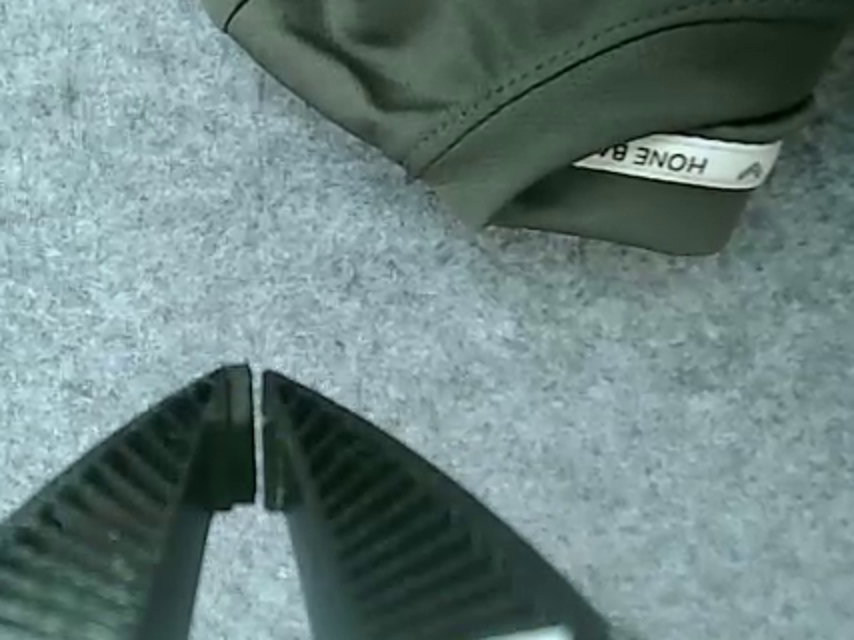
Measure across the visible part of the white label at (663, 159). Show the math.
Actual span ≈ 3.4 cm
Endpoints: (593, 154), (773, 167)
Apparent span = √((773 − 593)² + (167 − 154)²) = 180 px
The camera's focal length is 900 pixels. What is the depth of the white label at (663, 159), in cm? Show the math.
Distance = focal length × actual span / apparent span = 900 × 3.4 / 180 = 17.0 cm
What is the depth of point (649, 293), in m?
0.210
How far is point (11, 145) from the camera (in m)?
0.241
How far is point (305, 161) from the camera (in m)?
0.223
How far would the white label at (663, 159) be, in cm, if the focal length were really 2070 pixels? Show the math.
Distance = focal length × actual span / apparent span = 2070 × 3.4 / 180 = 39.1 cm
